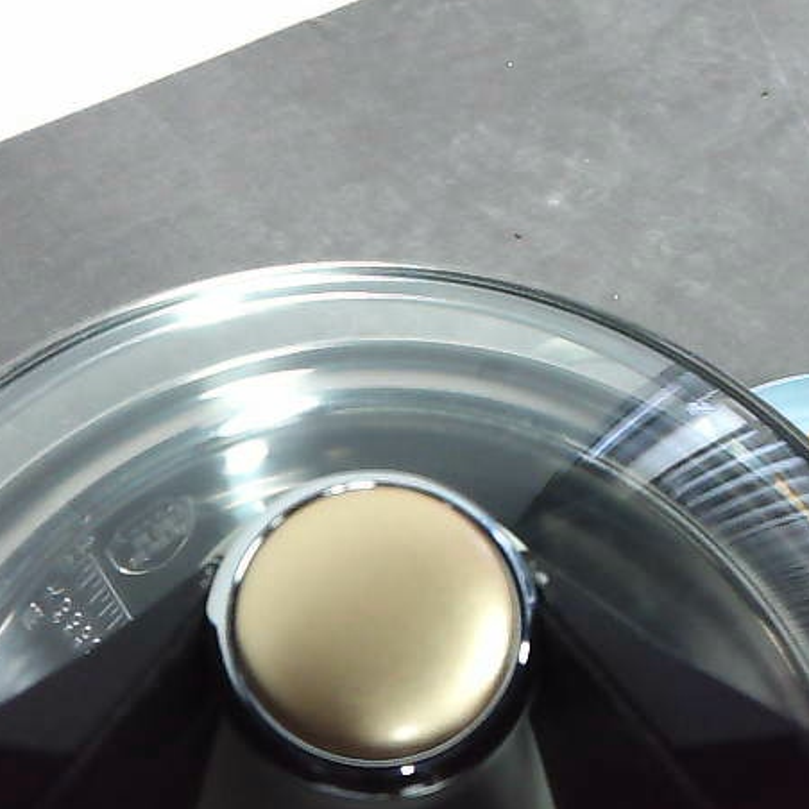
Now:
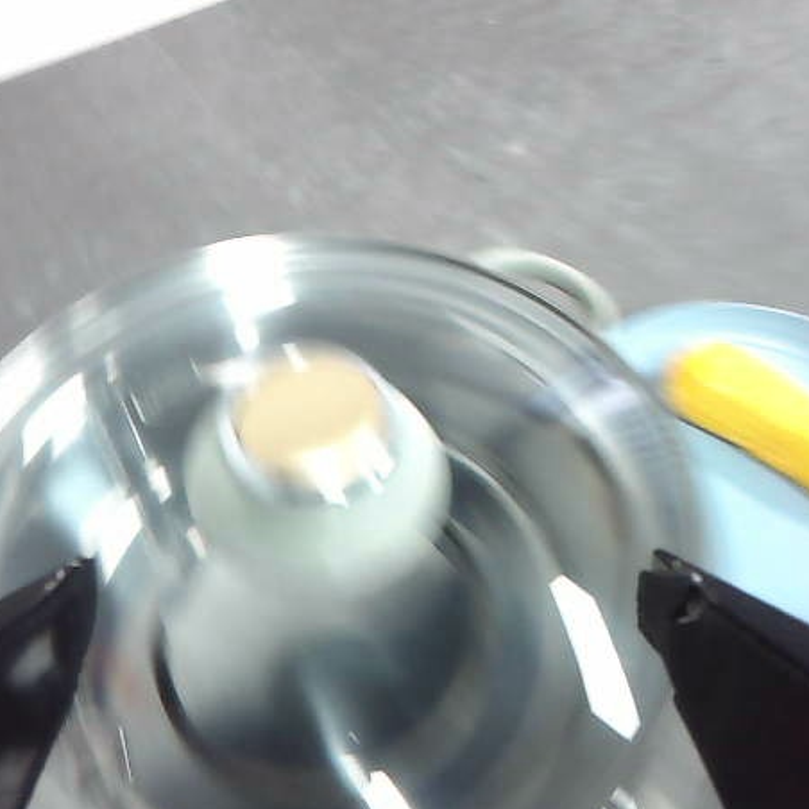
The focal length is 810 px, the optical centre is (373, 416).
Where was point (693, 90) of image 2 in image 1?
[746, 126]
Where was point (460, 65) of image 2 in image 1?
[482, 113]
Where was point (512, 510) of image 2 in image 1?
hidden
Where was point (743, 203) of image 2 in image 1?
out of view
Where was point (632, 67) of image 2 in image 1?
[674, 104]
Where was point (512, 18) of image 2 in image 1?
[535, 60]
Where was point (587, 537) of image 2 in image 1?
hidden
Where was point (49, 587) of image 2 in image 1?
on the gripper
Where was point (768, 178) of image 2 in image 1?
out of view
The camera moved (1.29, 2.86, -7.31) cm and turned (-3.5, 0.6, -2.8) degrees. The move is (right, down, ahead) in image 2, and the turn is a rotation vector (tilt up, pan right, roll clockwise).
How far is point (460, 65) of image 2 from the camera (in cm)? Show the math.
Same point in image 1: (482, 113)
Lens distortion: small
Corrected for the turn = (482, 113) rotated by (3.5, -0.6, 2.8) degrees = (492, 61)
Parallax in x = 492 - 460 = 32 px
Pixels from centre = 492 - 373 = 119 px
Depth = (focal length · move right - pixels from centre · move ahead) / parallax = (810 · 1.29 - 119 · (-7.31)) / 32 = (1044.9 - (-869.89)) / 32 = 1914.79 / 32 = 59.8 cm
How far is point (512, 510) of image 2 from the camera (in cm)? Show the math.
Same point in image 1: hidden, so can't triangulate
Depth ≈ 35.2 cm
